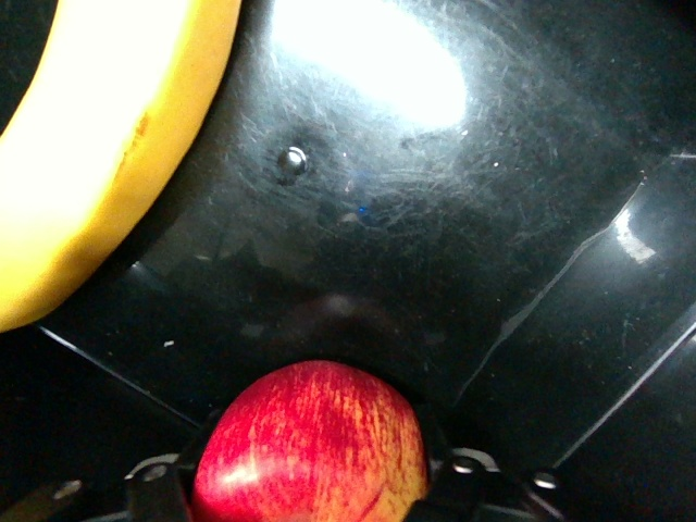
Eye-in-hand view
Question: What's the camera depth reading for the apple located at <310, 439> (centimetres)?
Answer: 11.0

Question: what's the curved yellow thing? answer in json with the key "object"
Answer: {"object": "banana"}

Question: The spot at pixel <47, 433> vs the spot at pixel <223, 451>: is the first one farther from the camera?
Answer: yes

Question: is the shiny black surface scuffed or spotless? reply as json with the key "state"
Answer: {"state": "scuffed"}

Question: In three-dimensional space, how far apart are the spot at pixel <223, 451> and the spot at pixel <369, 412> (centimetres)?
Answer: 4.1

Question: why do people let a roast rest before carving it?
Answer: resting lets the juices settle back into the meat so fewer run out when you cut it.

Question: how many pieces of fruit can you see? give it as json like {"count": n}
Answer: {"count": 2}

Question: what depth is the spot at pixel <20, 342> at
[centimetres]
Answer: 15.8

